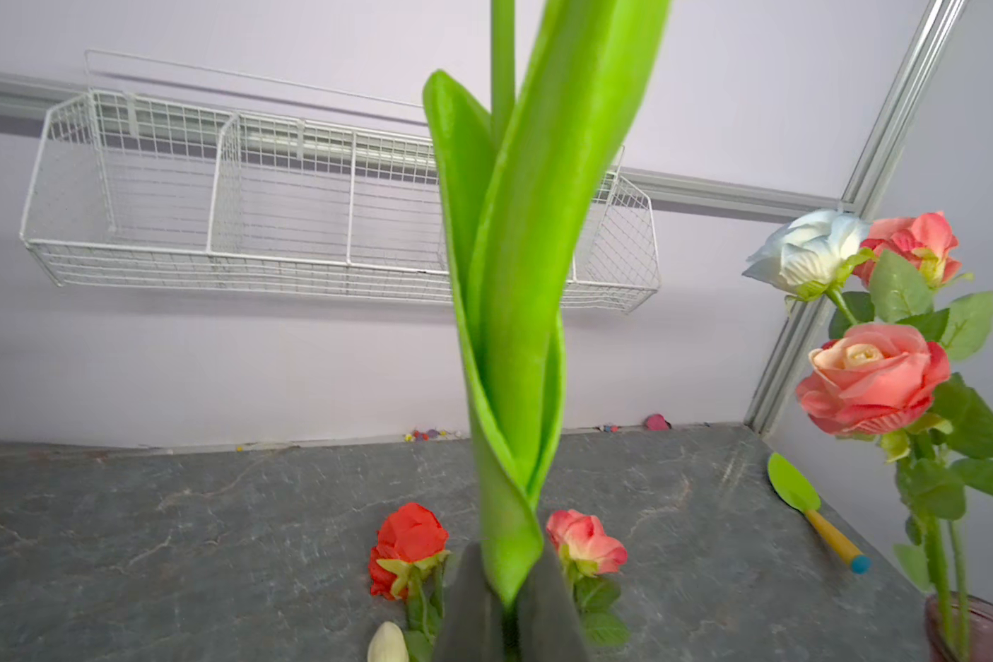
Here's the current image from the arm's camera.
(1) From the wrist camera's view, on which side of the gripper, right or left, could another object sit without sharing the red rose seen at (412, 536)'s side?
(A) right
(B) left
Solution: A
(2) If the camera's view of one object were obstructed by the other after lining them up, which would be doing the obstructing, the red rose seen at (412, 536) or the pinkish-red bloom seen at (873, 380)?
(A) the pinkish-red bloom
(B) the red rose
Solution: A
(3) Would the pinkish-red bloom need a longer hook than the red rose seen at (412, 536) to pull it in to the camera?
(A) yes
(B) no
Solution: B
(4) Suppose the picture is spun 180°: on which side of the red rose seen at (412, 536) does the pinkish-red bloom land, right or left?
(A) left
(B) right
Solution: A
(5) Which edge of the pinkish-red bloom, right or left as the camera sees it, should a person grab to hold it at the end nearest the gripper?
(A) left
(B) right
Solution: A
